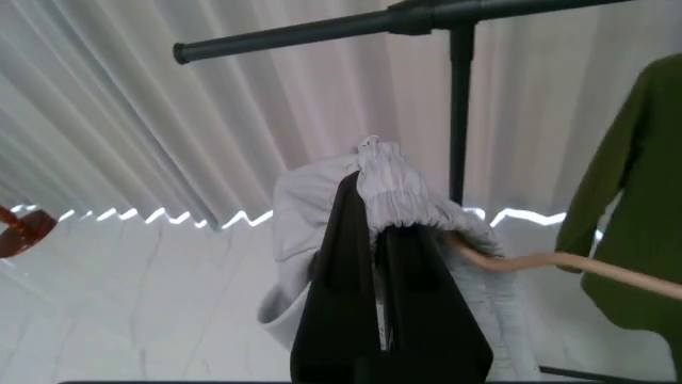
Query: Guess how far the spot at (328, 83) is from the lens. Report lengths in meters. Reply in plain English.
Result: In this image, the depth of the spot at (328, 83) is roughly 1.148 m.
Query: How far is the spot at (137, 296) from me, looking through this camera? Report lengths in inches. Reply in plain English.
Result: Seen from the camera, the spot at (137, 296) lies at a depth of 61.6 in.
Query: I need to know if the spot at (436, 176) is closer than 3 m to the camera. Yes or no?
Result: Yes
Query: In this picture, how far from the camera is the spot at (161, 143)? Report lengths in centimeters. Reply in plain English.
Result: Seen from the camera, the spot at (161, 143) lies at a depth of 144.2 cm.
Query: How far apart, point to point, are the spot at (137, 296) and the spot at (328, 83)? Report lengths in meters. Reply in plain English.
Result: The straight-line distance between the spot at (137, 296) and the spot at (328, 83) is 1.279 m.
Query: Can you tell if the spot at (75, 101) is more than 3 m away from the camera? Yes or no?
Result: No
